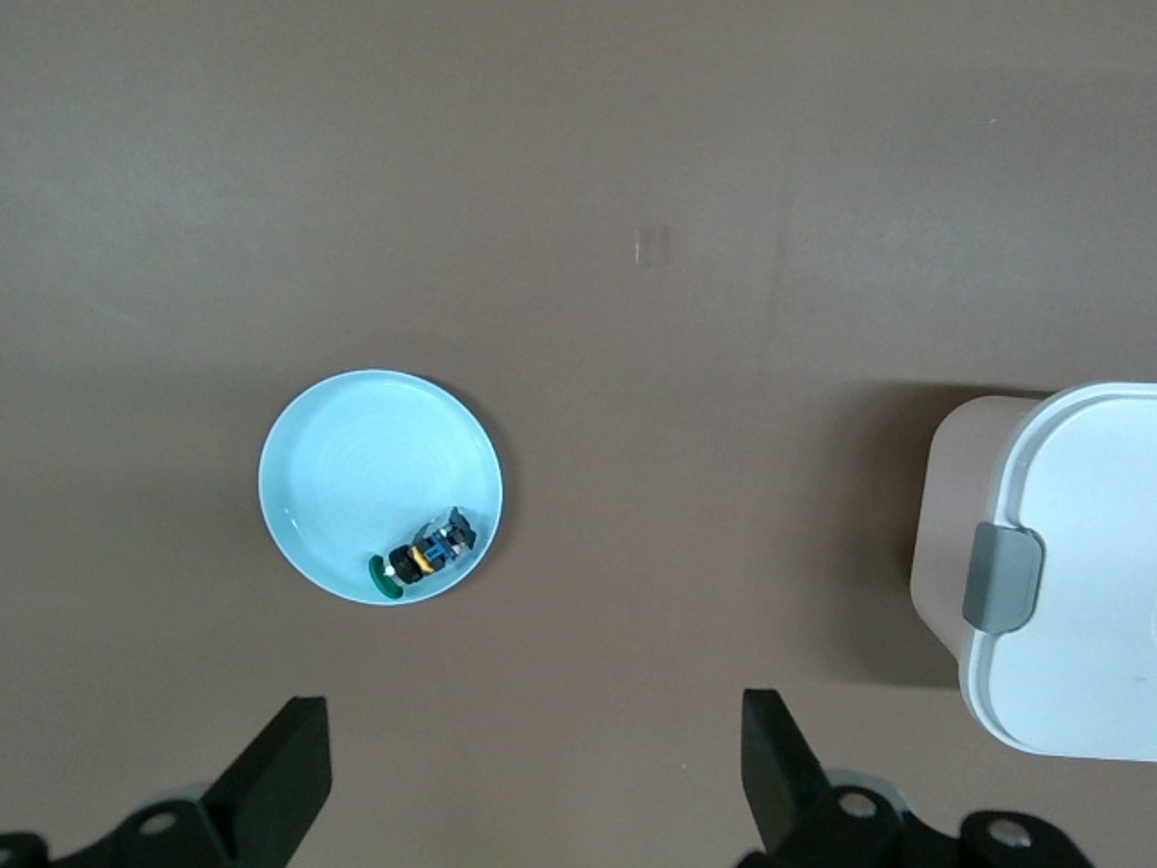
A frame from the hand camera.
Operator: To make the centring error on the box at [1083, 579] worse, should the camera be rotated left or right?
a) right b) left
Robot: b) left
Operator: Using clock directions with 12 straight ahead, is the box at [1083, 579] nearer 3 o'clock or 9 o'clock for someone in front of the camera facing it?
a) 9 o'clock b) 3 o'clock
Robot: a) 9 o'clock
